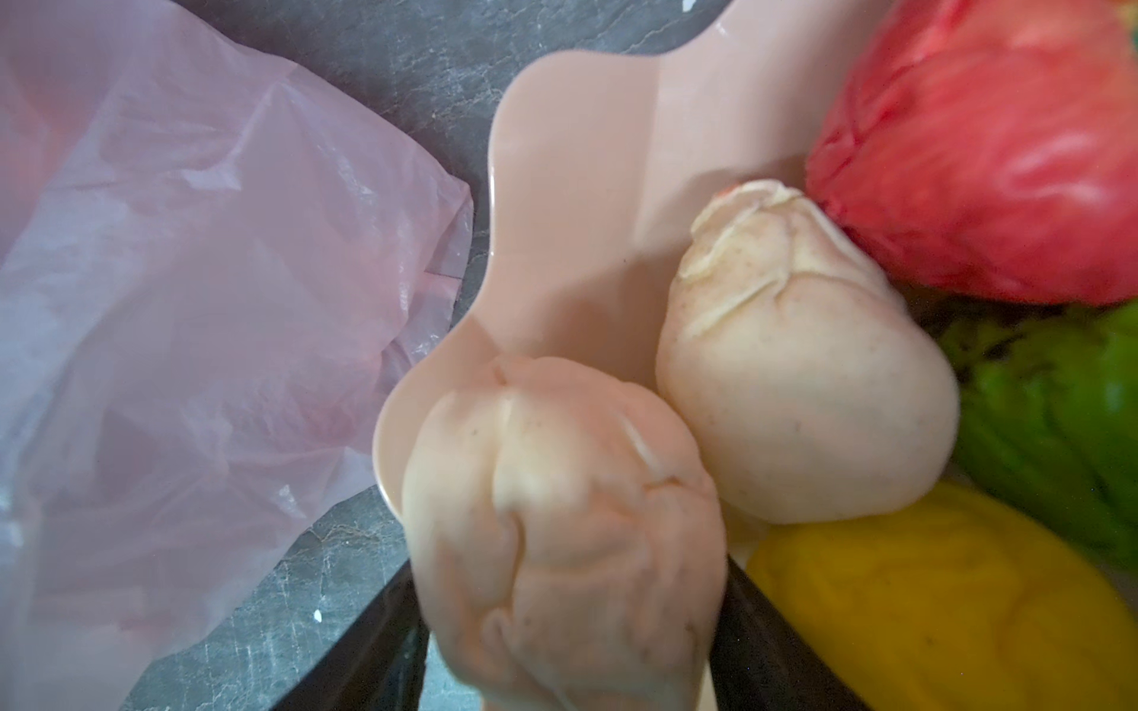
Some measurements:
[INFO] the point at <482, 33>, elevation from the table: 0 millimeters
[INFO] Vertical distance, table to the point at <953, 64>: 88 millimeters
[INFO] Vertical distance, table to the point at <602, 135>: 53 millimeters
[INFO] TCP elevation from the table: 65 millimeters
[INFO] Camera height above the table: 161 millimeters
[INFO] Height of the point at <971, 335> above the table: 56 millimeters
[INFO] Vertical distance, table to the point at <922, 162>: 82 millimeters
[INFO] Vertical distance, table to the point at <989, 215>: 82 millimeters
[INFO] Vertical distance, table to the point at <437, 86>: 0 millimeters
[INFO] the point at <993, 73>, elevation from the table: 90 millimeters
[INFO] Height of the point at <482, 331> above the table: 52 millimeters
